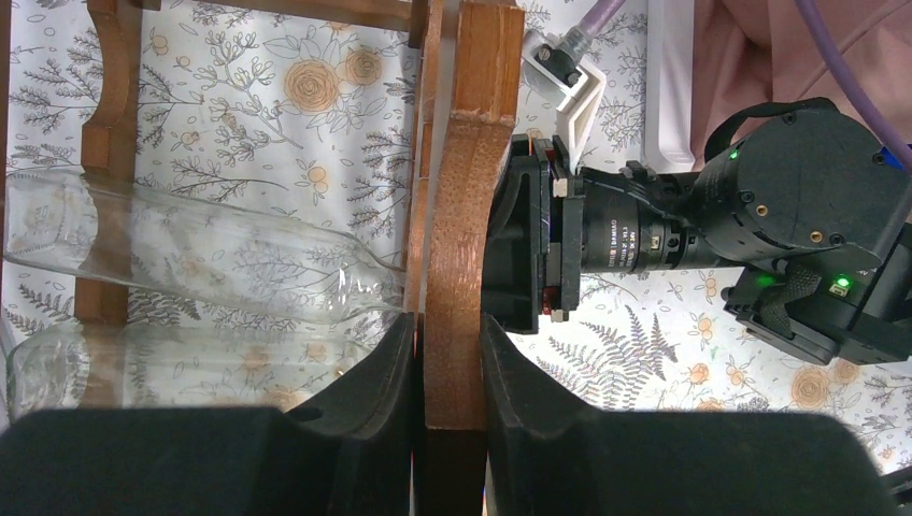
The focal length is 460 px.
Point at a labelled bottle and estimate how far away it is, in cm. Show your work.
Location: (96, 228)
Opposite edges: (192, 298), (212, 203)
Size in pixels = √((212 − 192)² + (298 − 203)²) = 97 px
Physical size ≈ 7.1 cm
Distance from the camera = focal length × physical size ÷ size in pixels = 460 × 7.1 ÷ 97 = 33.7 cm
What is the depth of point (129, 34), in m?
0.310
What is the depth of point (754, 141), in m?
0.184
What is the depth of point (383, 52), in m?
0.350
